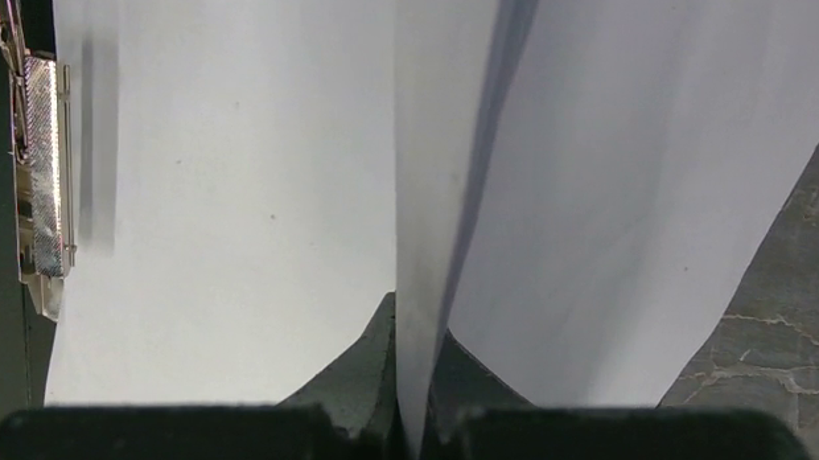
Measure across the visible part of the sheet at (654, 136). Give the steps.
Physical size ≈ 9.1 cm
Edge pixels: (523, 55), (776, 212)
Size in the image = sqrt((776 - 523)^2 + (212 - 55)^2) = 298 px
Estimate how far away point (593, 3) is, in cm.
15.4
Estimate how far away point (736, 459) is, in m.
0.032
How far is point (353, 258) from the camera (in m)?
0.192
